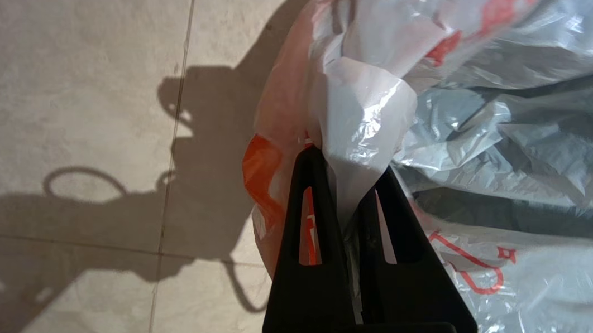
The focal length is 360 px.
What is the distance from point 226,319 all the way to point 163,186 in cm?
18.1

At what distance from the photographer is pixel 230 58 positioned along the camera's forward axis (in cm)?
41.1

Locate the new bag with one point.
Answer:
(360,111)

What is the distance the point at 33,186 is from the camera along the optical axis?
16.09 inches

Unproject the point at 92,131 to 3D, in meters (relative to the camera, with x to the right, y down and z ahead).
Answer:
(-0.227, -0.038, 0.410)

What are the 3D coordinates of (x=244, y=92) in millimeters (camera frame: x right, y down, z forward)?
(-60, -85, 420)

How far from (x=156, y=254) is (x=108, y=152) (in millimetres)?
129

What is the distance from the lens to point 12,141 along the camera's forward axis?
402mm

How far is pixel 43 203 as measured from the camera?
41.2cm

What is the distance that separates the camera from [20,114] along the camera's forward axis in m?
0.40

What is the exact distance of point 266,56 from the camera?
16.29 inches

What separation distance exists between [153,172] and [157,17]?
6.71 inches

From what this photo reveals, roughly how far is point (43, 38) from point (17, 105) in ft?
0.26

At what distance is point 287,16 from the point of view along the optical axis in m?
0.41

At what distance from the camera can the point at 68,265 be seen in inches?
16.62
